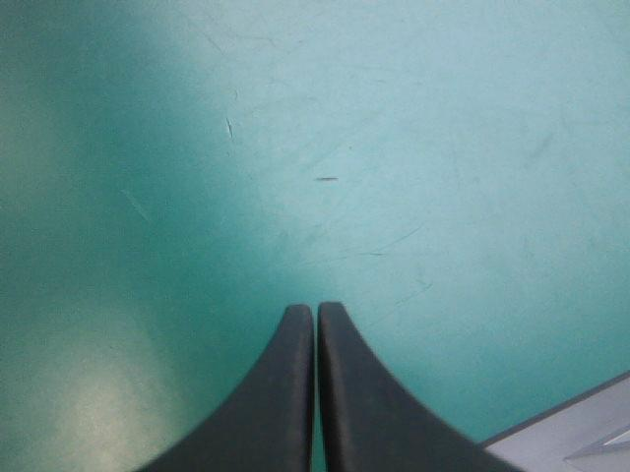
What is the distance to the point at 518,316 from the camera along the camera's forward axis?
0.690 feet

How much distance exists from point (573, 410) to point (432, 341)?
0.063 metres

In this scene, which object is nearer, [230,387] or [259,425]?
[259,425]

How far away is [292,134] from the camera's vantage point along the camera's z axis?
22.6 centimetres

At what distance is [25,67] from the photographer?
9.06 inches

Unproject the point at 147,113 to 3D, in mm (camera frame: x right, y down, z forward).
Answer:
(-76, -46, 227)

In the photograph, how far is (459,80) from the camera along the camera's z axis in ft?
0.761

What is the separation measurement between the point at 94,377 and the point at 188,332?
4.1cm

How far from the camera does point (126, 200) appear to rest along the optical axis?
219 mm

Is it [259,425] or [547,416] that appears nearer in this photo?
[259,425]

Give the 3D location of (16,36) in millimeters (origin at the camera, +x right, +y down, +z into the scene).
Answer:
(-140, -83, 233)

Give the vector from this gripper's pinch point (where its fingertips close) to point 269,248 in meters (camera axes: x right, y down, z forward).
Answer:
(-0.020, -0.015, 0.095)

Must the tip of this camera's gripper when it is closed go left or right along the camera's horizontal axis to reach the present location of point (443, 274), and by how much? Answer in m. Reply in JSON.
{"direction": "right", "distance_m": 0.056}

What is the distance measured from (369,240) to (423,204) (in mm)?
30

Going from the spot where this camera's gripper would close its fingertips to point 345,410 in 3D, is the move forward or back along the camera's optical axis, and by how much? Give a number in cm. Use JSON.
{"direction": "back", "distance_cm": 4.7}

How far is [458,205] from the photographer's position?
8.66 inches

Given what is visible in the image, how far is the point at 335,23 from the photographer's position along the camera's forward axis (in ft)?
0.778

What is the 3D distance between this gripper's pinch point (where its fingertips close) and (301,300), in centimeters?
9.1

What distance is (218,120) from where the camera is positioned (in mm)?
226

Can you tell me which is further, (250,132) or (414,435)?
(250,132)

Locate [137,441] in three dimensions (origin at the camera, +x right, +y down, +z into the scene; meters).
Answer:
(-0.070, 0.093, 0.199)

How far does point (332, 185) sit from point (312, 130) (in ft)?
0.092

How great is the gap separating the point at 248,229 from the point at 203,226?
0.066ft

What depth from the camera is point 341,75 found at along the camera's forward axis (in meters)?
0.232

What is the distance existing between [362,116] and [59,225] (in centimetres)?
14.5
